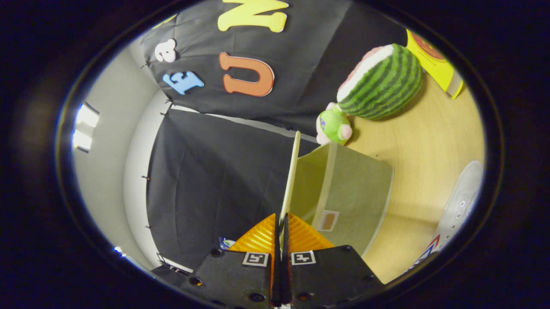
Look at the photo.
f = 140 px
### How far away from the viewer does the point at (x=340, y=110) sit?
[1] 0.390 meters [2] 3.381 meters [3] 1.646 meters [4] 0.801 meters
[1] 0.390 meters

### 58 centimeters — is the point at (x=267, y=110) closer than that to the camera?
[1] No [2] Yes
[1] No

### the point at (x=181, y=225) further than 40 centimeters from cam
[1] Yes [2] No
[1] Yes

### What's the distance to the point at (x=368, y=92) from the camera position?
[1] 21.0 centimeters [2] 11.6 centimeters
[1] 21.0 centimeters

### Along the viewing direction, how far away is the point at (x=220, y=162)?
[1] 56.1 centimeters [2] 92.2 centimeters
[2] 92.2 centimeters

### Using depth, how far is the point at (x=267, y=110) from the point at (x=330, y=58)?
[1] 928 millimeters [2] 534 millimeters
[2] 534 millimeters

